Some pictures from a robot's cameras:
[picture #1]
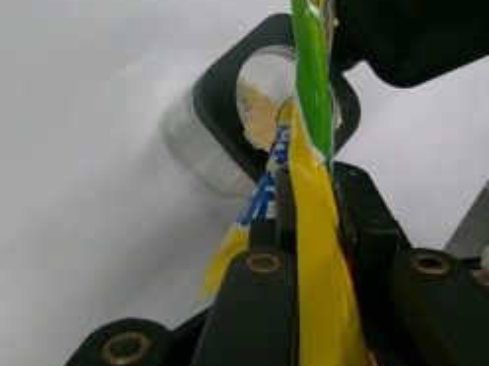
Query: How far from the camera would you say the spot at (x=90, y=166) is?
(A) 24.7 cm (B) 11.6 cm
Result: A
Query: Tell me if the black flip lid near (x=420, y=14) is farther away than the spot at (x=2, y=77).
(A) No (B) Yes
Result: A
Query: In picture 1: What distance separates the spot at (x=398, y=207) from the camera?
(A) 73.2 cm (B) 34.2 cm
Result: B
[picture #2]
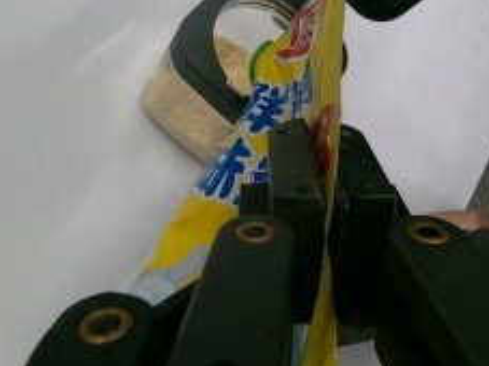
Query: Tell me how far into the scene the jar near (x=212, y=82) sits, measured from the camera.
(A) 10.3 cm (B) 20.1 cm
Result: B
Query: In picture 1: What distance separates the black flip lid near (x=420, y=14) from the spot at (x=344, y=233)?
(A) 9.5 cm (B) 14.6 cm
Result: B
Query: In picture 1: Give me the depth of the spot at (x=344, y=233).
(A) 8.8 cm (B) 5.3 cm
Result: A
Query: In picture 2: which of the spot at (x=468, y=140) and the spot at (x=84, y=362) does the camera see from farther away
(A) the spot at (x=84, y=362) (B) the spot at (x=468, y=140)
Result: B
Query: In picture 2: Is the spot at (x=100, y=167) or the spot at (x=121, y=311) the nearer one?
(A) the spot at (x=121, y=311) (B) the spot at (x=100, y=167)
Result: A
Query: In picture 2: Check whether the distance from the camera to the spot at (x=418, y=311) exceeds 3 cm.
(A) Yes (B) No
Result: A
